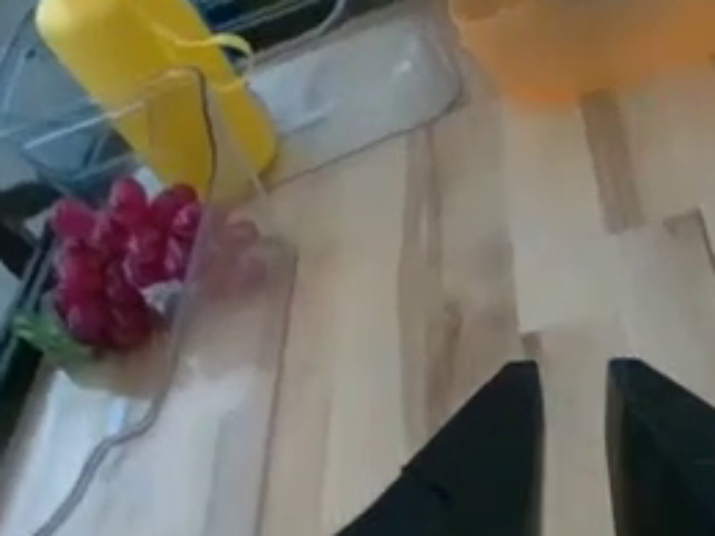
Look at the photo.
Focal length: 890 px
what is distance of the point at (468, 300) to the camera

It's about 40.4 cm away.

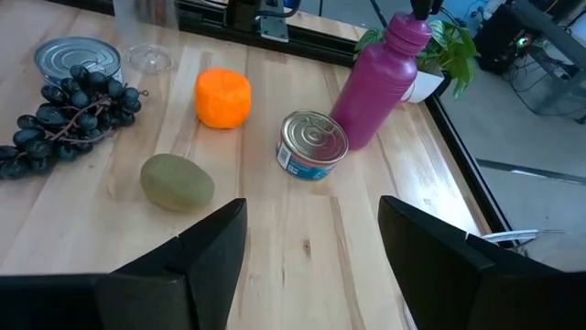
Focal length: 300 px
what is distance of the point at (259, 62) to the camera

It's about 50.3 cm away.

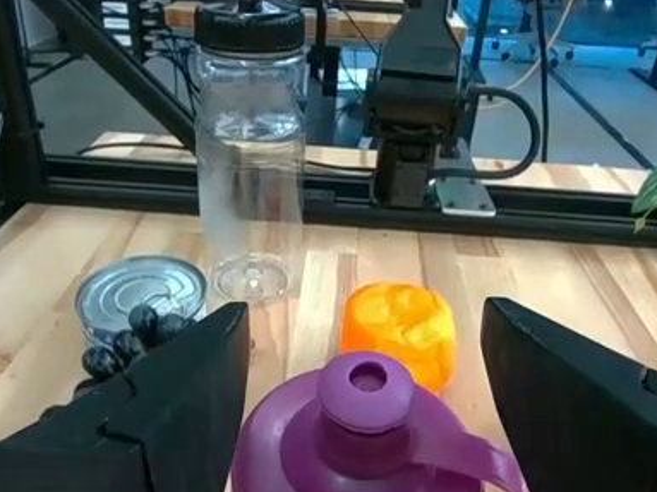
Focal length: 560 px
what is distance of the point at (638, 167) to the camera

It's about 285.4 cm away.

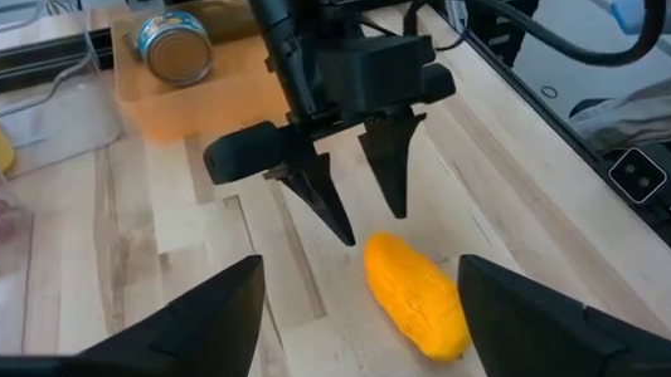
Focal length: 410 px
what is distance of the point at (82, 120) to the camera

It's about 49.3 cm away.

